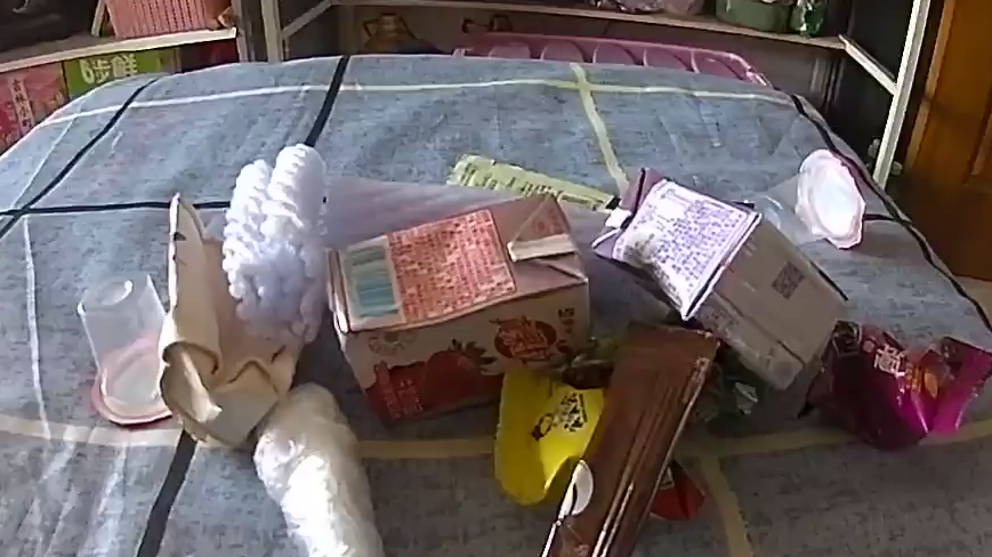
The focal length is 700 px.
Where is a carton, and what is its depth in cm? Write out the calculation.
Pixel: (437, 307)
Edge pixels: (341, 344), (586, 276)
Apparent span = sqrt((586 - 341)^2 + (344 - 276)^2) = 254 px
Physical span ≈ 6.9 cm
Distance = focal length * physical span / apparent span = 700 * 6.9 / 254 = 19.0 cm
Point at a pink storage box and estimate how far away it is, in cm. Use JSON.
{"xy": [660, 49], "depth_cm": 114.5}
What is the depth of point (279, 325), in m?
0.200
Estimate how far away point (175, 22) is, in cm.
92.7
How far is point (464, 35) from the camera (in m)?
1.204
